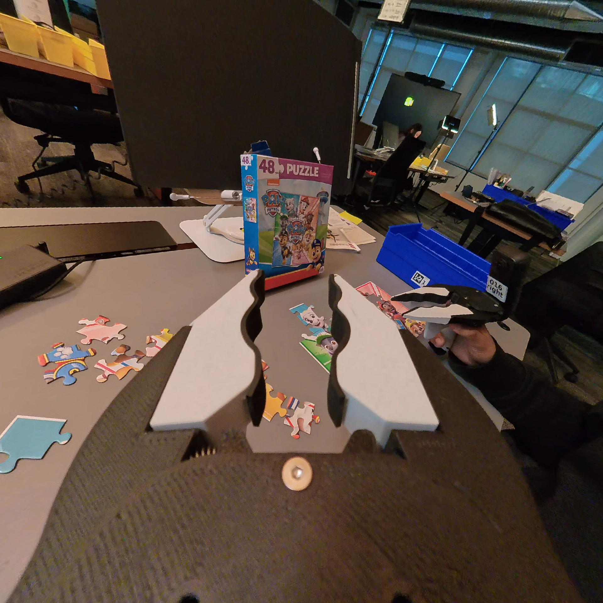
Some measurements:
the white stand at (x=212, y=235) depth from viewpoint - 557 millimeters
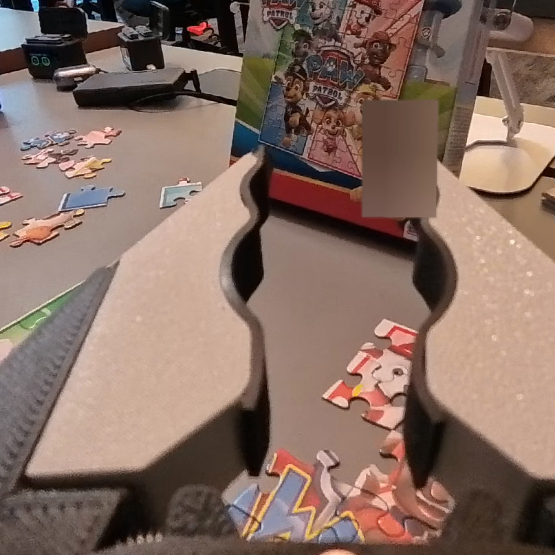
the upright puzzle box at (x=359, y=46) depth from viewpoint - 354 millimeters
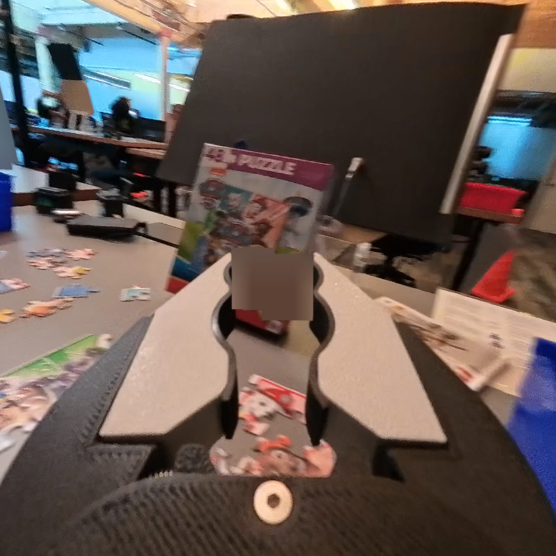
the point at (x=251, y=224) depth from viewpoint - 403 millimeters
